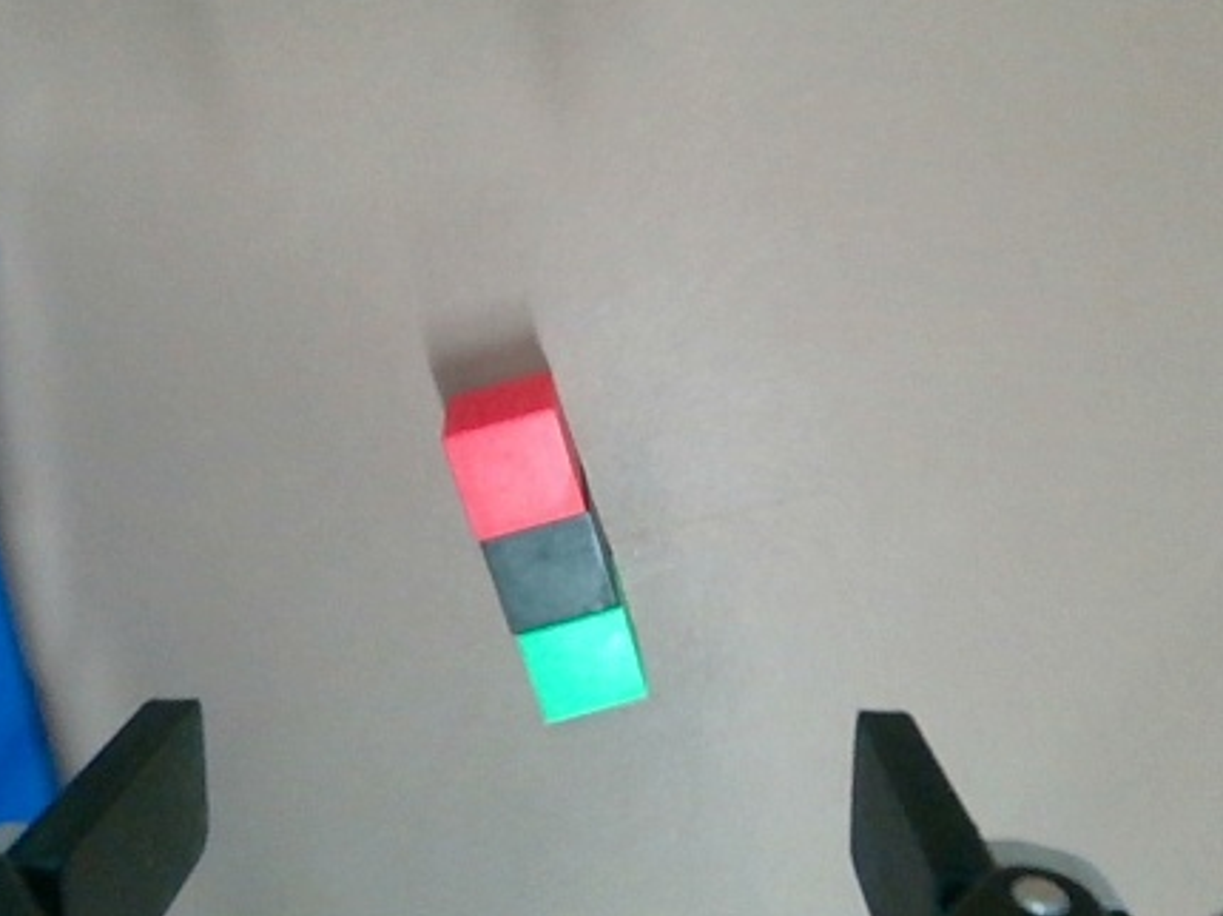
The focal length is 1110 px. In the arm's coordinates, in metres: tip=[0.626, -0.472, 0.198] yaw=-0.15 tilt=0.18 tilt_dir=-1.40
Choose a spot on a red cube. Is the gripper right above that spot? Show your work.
Red cube: pixel (510, 456)
Going straight down, the gripper lands at: (531, 427)
Error right in the picture ≈ -0.007 m
Error up in the picture ≈ -0.009 m
Picture right, in the arm's axes = (cos(yaw), sin(yaw)) = (cos(-0.15), sin(-0.15)) = (0.989, -0.149)
Picture up, in the arm's axes = (-sin(yaw), cos(yaw)) = (0.149, 0.989)
Move = error right · picture right + error up · picture up = -0.007 · (0.989, -0.149) + (-0.009) · (0.149, 0.989) = (-0.008, -0.008) m
Target = tip + move = (0.626, -0.472) + (-0.008, -0.008) = (0.618, -0.480) m
Length of the move = √((-0.008)² + (-0.008)²) = 0.011 m
Lined up (within 0.02 m)? 0.011 < 0.02, so yes
